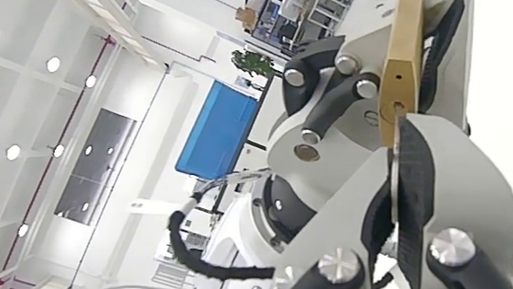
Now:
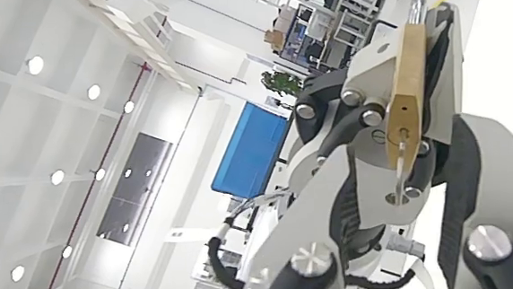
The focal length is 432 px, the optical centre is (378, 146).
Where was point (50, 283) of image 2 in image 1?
[5, 261]
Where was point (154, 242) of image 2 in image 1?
[115, 222]
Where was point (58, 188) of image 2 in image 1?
[14, 163]
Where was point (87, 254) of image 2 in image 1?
[44, 233]
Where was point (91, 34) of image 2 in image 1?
[51, 3]
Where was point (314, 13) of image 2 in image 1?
out of view
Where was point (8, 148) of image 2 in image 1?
out of view
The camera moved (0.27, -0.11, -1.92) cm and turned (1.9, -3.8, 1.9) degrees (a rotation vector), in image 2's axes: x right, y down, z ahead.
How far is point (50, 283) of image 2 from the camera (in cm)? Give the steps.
Match in image 1: (5, 261)
Lens distortion: too large to triangulate
Depth by eye: about 525.7 cm
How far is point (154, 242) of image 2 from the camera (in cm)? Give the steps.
Match in image 1: (115, 222)
Lens distortion: too large to triangulate
Depth by eye: about 566.2 cm
